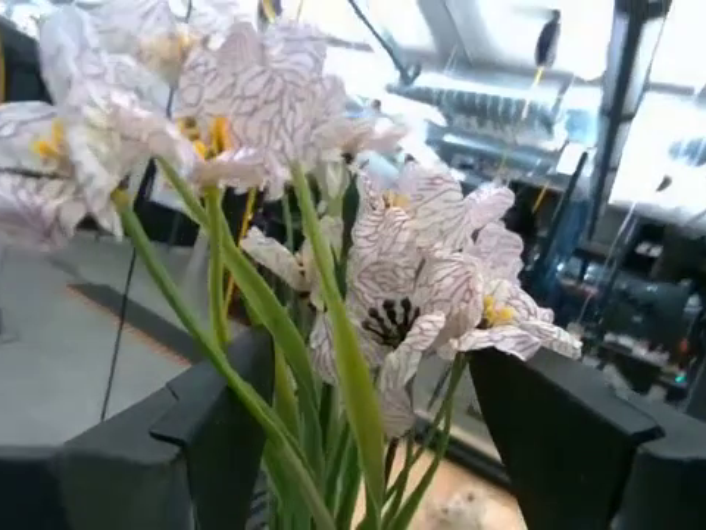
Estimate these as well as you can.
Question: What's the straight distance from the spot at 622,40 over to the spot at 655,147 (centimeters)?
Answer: 231.8 centimeters

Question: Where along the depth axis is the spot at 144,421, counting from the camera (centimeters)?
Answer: 6.1 centimeters

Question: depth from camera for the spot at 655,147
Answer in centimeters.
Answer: 410.2 centimeters

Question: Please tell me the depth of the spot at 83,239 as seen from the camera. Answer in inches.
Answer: 198.0 inches

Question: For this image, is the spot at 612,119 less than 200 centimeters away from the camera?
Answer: no

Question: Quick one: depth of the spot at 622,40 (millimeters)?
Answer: 2191 millimeters

